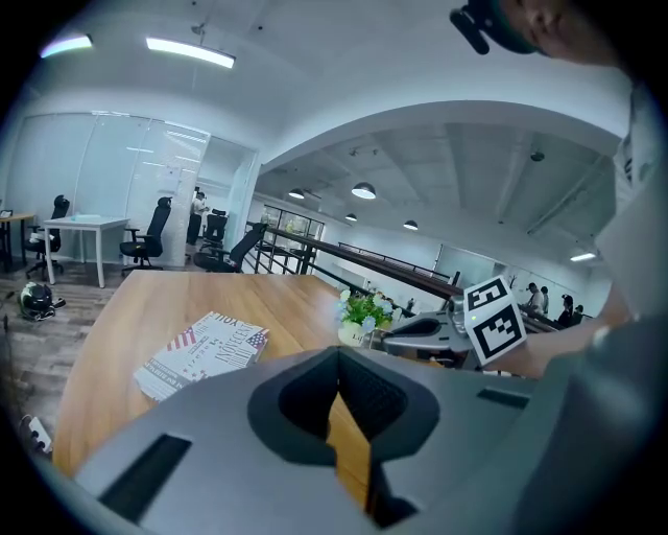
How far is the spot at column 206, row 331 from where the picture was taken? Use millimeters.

279 mm

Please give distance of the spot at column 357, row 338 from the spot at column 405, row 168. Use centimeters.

407.7 cm

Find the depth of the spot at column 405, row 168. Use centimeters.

316.4 cm

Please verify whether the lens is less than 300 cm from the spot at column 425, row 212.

no

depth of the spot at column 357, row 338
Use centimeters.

43.7 cm

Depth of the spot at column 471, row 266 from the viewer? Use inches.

163.4 in

